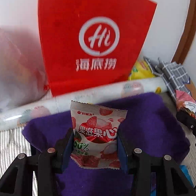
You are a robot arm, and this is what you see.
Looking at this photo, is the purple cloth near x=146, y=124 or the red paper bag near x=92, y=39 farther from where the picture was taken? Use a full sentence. Given the purple cloth near x=146, y=124 and the red paper bag near x=92, y=39, the farther one from the lens is the purple cloth.
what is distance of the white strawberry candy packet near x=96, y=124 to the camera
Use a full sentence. From where the picture was taken, the white strawberry candy packet near x=96, y=124 is about 103 mm away.
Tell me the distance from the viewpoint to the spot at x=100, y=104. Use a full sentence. Seen from the camera, the spot at x=100, y=104 lies at a depth of 223 mm.
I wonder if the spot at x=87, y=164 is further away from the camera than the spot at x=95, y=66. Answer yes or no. no
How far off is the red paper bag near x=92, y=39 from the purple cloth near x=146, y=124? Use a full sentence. Taking depth into account, the purple cloth near x=146, y=124 and the red paper bag near x=92, y=39 are 229 mm apart.
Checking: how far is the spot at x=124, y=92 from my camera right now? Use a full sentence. Along the camera's viewing axis, the spot at x=124, y=92 is 249 mm out.
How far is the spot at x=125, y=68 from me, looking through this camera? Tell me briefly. The spot at x=125, y=68 sits 262 mm from the camera.
